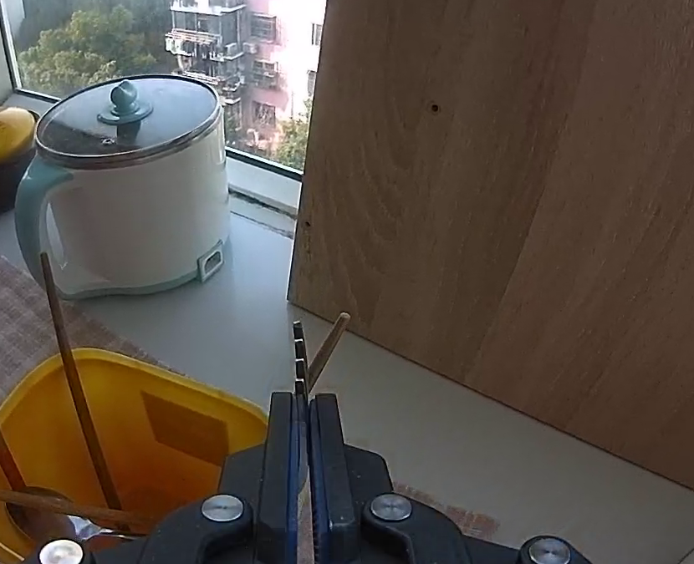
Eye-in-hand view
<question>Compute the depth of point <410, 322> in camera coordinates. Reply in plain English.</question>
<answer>I'd say 0.411 m.</answer>
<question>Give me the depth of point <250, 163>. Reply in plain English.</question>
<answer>Close to 0.587 m.</answer>
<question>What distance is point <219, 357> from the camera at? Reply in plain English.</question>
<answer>Roughly 0.413 m.</answer>
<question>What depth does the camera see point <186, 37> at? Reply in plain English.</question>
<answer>Around 0.521 m.</answer>
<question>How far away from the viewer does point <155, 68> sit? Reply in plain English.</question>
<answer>About 0.568 m.</answer>
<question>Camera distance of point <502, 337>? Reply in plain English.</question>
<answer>Roughly 0.377 m.</answer>
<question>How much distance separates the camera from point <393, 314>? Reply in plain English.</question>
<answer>Estimated at 0.416 m.</answer>
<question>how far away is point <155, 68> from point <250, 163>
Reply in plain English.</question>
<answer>My estimate is 0.176 m.</answer>
